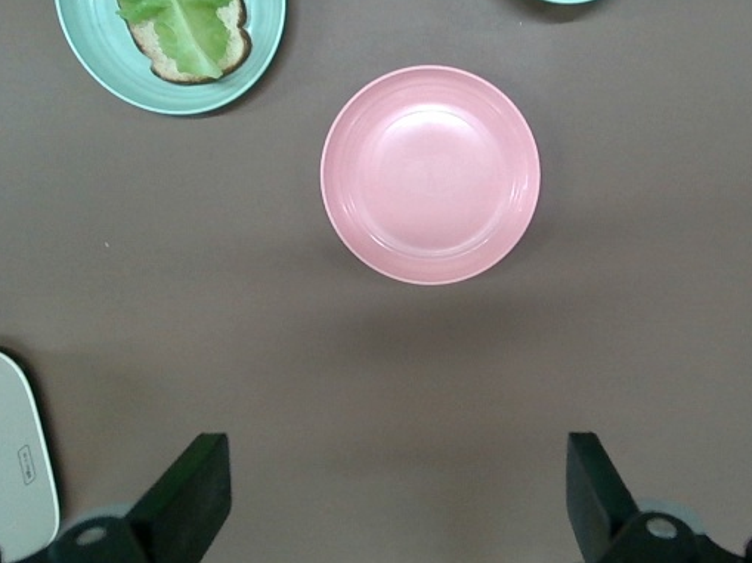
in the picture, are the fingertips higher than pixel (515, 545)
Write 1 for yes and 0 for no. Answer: 1
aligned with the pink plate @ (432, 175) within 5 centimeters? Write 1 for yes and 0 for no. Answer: 0
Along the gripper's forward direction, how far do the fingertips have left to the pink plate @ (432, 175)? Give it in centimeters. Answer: 37.9
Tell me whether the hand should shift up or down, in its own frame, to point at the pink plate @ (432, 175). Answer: up
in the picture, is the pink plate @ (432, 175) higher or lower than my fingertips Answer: higher
